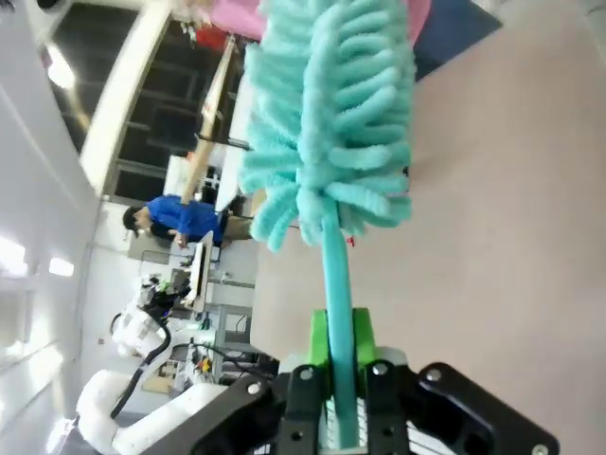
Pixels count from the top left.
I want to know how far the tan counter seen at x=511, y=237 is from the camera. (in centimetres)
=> 36.9 cm.
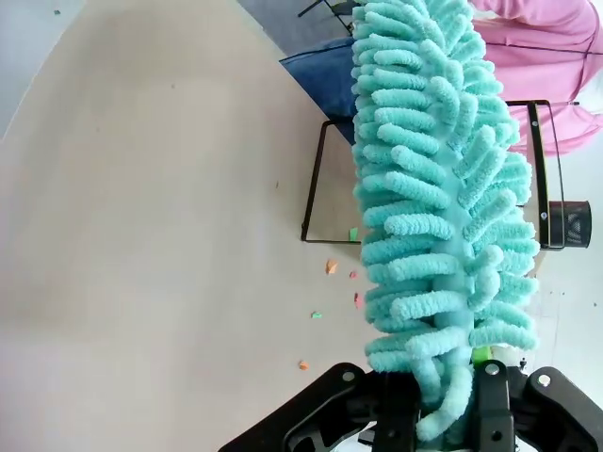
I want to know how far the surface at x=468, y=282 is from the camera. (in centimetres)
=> 9.9 cm.
